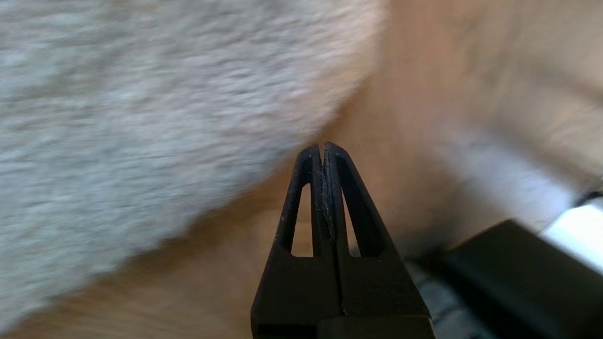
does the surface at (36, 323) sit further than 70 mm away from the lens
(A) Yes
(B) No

A

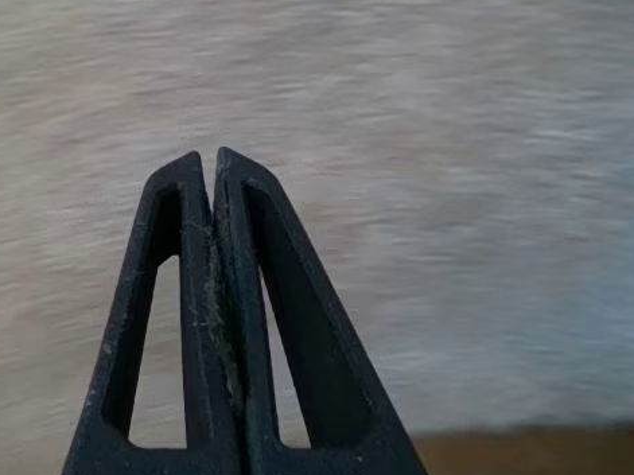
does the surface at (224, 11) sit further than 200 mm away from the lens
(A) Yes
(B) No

A

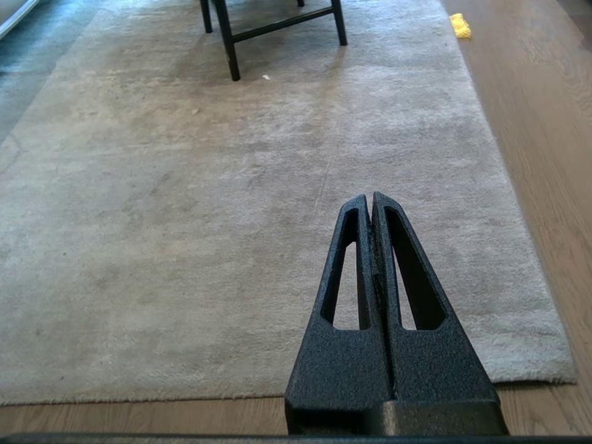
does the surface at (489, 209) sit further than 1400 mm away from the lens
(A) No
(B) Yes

A

